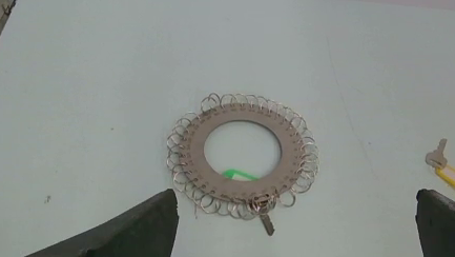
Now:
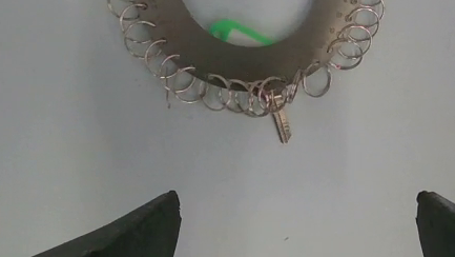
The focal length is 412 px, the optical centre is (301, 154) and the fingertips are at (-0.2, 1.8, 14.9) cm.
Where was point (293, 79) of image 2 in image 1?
[273, 194]
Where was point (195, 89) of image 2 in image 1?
[213, 206]
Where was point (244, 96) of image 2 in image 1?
[243, 207]
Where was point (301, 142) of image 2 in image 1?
[281, 234]
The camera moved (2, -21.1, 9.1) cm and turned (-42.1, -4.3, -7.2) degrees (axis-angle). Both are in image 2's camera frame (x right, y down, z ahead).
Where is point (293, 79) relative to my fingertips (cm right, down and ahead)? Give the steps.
Same point in image 1: (273, 194)
Lens distortion: small
With the camera's turn undone = (273, 194) rotated by (42.1, 4.3, 7.2) degrees = (320, -153)
Parallax in y = -153 - 79 = -232 px
Pixels from centre = -153 - 154 = -307 px
Depth = (focal length × move down - pixels from centre × move ahead) / parallax = (412 × (-21.1) - (-307) × 9.1) / (-232) = (-8693.2 - (-2793.7)) / (-232) = -5899.5 / (-232) = 25.4 cm
Right of the camera = (x - centre x) × depth / focal length = (293 - 301) × 25.4 / 412 = -0.5 cm
Down from the camera = (y - centre y) × depth / focal length = (79 - 154) × 25.4 / 412 = -4.6 cm
Offset = (right, down, depth) - fingertips = (-0.5, -4.6, 25.4) - (-0.2, 1.8, 14.9) = (-0.3, -6.4, 10.5) cm
Would the fingertips close on that exact spot? no
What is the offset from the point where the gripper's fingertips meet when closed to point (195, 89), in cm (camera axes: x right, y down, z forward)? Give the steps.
Same point in image 1: (213, 206)
Lens distortion: small
With the camera's turn undone = (213, 206) rotated by (42.1, 4.3, 7.2) degrees = (246, -144)
Parallax in y = -144 - 89 = -233 px
Pixels from centre = -144 - 154 = -298 px
Depth = (focal length × move down - pixels from centre × move ahead) / parallax = (412 × (-21.1) - (-298) × 9.1) / (-233) = (-8693.2 - (-2711.8)) / (-233) = -5981.4 / (-233) = 25.7 cm
Right of the camera = (x - centre x) × depth / focal length = (195 - 301) × 25.7 / 412 = -6.6 cm
Down from the camera = (y - centre y) × depth / focal length = (89 - 154) × 25.7 / 412 = -4.1 cm
Offset = (right, down, depth) - fingertips = (-6.6, -4.1, 25.7) - (-0.2, 1.8, 14.9) = (-6.4, -5.9, 10.8) cm
Would the fingertips close on that exact spot? no
